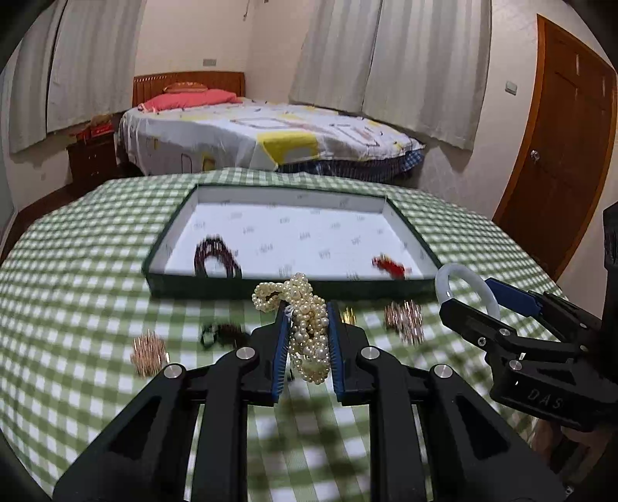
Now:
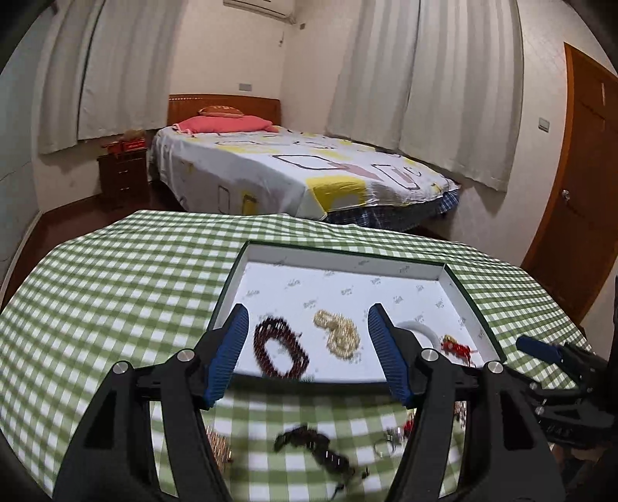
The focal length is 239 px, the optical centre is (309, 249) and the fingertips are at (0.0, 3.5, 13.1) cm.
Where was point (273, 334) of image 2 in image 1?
[212, 253]
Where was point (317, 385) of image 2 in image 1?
[244, 282]
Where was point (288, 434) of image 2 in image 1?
[215, 332]
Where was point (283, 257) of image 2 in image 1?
[229, 196]
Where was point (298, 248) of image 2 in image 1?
[242, 187]
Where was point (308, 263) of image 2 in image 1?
[251, 199]
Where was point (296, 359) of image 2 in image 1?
[230, 271]
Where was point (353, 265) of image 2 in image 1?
[293, 198]
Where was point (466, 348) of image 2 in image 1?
[403, 265]
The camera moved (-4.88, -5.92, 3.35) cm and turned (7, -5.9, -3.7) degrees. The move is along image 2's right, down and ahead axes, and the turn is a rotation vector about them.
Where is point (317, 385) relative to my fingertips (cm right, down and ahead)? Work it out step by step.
In image 1: (244, 282)
Lens distortion: too large to triangulate
Depth by eye ≈ 17.0 cm
Right of the camera ≈ 0.7 cm
Down from the camera ≈ 11.0 cm
Offset = (right, down, depth) - fingertips = (0.7, 11.0, 17.0) - (0.0, 3.5, 13.1) = (0.7, 7.5, 3.9) cm
Between the fingers? no
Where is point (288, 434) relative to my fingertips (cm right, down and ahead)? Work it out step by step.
In image 1: (215, 332)
Lens distortion: too large to triangulate
Depth by eye ≈ 14.4 cm
Right of the camera ≈ -1.6 cm
Down from the camera ≈ 14.5 cm
Offset = (right, down, depth) - fingertips = (-1.6, 14.5, 14.4) - (0.0, 3.5, 13.1) = (-1.6, 11.0, 1.3) cm
Between the fingers? no
